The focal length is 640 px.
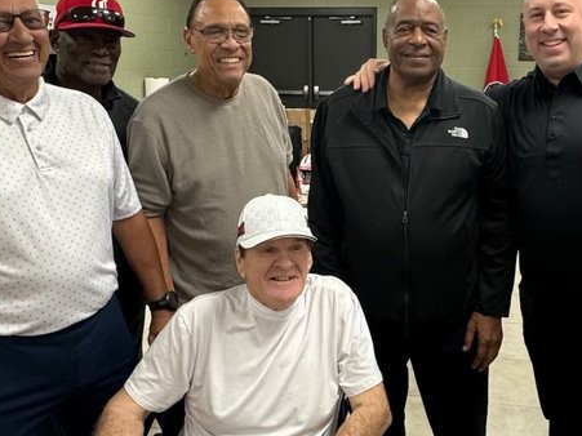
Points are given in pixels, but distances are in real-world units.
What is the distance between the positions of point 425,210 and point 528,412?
5.57 ft

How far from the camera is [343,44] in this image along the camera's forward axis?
326 inches

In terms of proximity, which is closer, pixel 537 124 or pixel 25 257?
pixel 25 257

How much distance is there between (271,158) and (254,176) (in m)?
0.10

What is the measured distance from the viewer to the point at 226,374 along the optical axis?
5.20 feet

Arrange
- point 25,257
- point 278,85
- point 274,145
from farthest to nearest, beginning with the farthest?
1. point 278,85
2. point 274,145
3. point 25,257

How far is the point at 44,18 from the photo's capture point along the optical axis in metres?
1.49

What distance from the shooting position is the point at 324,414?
1590mm

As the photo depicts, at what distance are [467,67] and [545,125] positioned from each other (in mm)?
6823

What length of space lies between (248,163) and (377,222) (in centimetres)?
43

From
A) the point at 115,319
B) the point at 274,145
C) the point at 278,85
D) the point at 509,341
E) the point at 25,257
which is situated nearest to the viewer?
the point at 25,257

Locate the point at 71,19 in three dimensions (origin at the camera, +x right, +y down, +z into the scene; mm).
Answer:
(-720, -650, 2090)

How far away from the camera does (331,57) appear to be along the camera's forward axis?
8319 millimetres

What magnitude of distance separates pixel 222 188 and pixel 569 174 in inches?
36.9

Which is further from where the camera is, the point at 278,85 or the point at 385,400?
the point at 278,85

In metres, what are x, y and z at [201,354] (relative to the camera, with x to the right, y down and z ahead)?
(-0.22, 0.34, 1.59)

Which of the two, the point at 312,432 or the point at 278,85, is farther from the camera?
the point at 278,85

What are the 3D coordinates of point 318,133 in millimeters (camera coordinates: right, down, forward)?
(80, -253, 1936)

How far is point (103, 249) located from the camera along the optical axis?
1.59 meters

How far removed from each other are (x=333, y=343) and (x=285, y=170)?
0.70 meters

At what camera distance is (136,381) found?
1.58 metres

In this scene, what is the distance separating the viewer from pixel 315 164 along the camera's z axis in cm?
196

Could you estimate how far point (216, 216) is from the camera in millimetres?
1889
